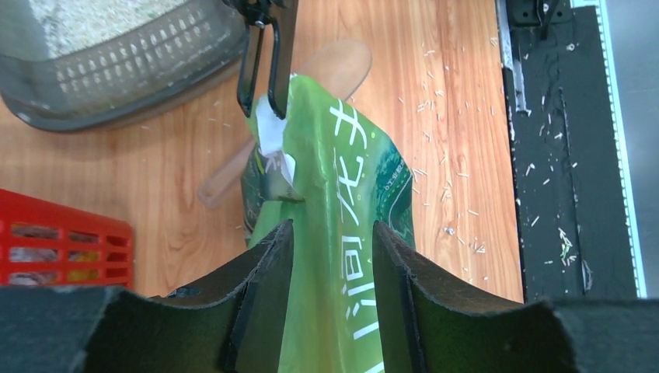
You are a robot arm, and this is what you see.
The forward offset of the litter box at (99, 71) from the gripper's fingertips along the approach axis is 19 centimetres.
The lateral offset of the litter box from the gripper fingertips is 21 centimetres to the left.
